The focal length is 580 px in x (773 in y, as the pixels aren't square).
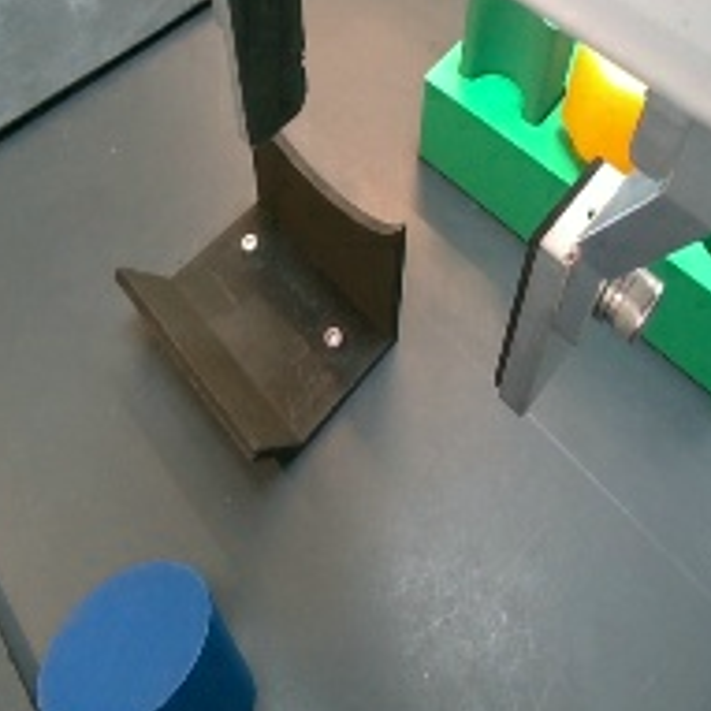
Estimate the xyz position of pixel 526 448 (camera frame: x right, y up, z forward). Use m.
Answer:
(0.093, -0.038, 0.315)

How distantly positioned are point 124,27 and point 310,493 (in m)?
0.327

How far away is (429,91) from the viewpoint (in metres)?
0.371

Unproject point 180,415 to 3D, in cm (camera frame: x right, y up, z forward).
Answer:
(-9.7, -2.5, 32.5)

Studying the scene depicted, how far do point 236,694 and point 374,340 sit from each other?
0.161m

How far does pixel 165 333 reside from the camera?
0.303m

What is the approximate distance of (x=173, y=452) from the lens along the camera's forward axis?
31.5 cm

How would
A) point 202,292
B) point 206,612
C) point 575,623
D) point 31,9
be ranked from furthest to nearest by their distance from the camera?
point 31,9 > point 202,292 > point 575,623 > point 206,612

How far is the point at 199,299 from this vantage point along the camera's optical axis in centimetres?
34.9

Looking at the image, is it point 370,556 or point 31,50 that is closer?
point 370,556

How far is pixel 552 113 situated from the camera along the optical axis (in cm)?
35.2

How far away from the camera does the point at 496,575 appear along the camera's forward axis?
287 millimetres

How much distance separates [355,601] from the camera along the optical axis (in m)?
0.283

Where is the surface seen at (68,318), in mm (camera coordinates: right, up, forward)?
(-174, 17, 351)

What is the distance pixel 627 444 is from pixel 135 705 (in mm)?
261

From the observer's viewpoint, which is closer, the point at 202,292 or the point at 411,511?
the point at 411,511

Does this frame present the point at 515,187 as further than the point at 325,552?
Yes

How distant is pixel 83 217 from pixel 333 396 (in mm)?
201

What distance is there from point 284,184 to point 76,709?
0.762 ft

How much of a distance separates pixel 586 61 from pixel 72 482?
31.9 centimetres

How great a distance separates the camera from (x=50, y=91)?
0.426m

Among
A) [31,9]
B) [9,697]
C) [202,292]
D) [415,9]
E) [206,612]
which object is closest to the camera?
[206,612]

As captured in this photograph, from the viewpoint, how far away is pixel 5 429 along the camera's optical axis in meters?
0.321
